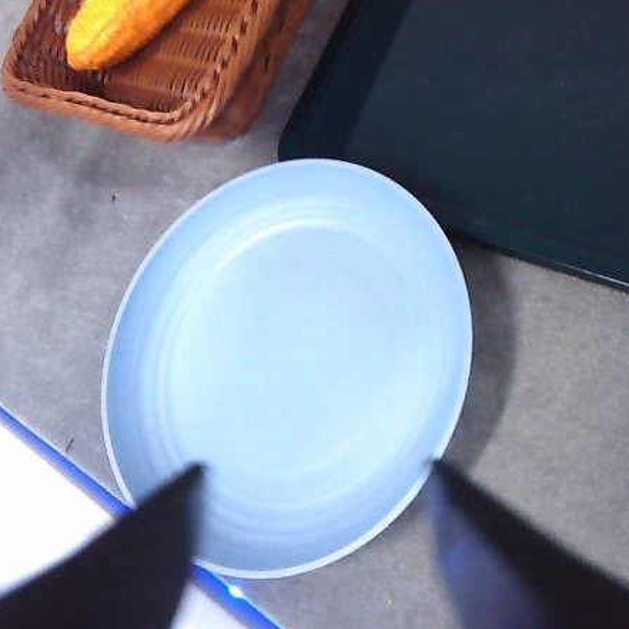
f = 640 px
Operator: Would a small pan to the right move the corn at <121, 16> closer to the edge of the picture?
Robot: yes
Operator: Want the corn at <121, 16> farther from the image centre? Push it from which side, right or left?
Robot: right
